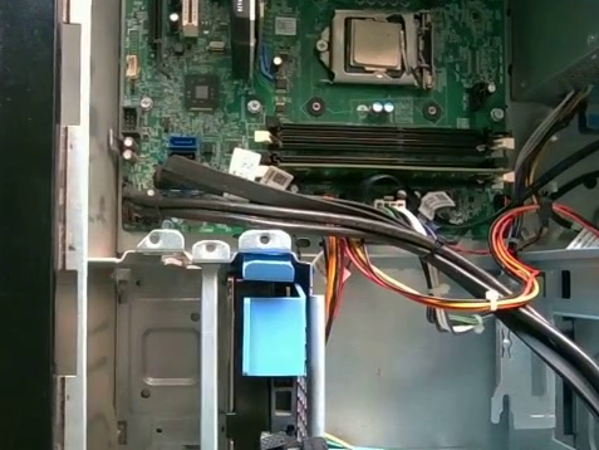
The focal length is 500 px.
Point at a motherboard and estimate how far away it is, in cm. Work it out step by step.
Position in the image: (347, 71)
Endpoints: (122, 89), (505, 89)
Apparent size = 505 - 122 = 383 px
Physical size ≈ 24.5 cm
Distance = focal length * physical size / apparent size = 500 * 24.5 / 383 = 32.0 cm
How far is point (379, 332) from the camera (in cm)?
32.8
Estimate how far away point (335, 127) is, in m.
0.305
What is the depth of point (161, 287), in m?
0.315
